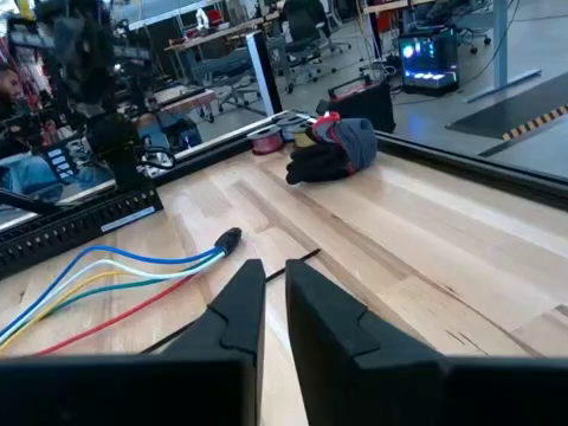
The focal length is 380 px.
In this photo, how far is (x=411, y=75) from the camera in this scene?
4194 mm

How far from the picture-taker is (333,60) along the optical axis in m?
5.086

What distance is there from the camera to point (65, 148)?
207.5cm

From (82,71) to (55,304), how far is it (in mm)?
306

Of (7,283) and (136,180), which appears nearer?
(7,283)

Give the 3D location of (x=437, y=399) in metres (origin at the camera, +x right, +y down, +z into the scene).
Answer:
(0.016, 0.020, 0.042)

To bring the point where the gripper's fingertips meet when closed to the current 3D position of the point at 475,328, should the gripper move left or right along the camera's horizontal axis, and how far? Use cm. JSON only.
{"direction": "right", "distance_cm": 12.9}

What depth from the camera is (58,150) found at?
209.5cm

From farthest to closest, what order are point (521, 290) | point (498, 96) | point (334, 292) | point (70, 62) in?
point (498, 96) → point (70, 62) → point (521, 290) → point (334, 292)

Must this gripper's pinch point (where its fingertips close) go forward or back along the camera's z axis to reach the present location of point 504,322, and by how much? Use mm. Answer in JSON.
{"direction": "forward", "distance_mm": 158}

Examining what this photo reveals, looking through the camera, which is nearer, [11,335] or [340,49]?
[11,335]

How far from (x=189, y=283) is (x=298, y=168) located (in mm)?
219

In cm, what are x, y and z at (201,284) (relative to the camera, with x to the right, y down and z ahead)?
(-8.8, 7.6, 39.5)

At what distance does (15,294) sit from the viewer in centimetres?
48.8

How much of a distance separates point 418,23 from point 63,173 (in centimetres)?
377.6

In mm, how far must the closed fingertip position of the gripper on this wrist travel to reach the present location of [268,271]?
279

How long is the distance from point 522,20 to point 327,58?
2.135m

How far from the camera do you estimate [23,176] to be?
209.8 cm

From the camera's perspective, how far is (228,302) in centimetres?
7.4

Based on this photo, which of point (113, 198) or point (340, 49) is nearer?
point (113, 198)

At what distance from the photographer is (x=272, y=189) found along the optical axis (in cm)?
56.6

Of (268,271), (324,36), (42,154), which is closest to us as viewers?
(268,271)

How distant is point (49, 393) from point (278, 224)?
1.424 feet

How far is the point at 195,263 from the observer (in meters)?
0.437

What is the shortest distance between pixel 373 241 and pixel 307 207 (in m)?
0.123

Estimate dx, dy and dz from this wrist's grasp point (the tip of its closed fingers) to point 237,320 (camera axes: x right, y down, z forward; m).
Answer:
(-0.007, 0.001, -0.043)

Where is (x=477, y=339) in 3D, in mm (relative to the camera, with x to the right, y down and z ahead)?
(126, 83, 262)
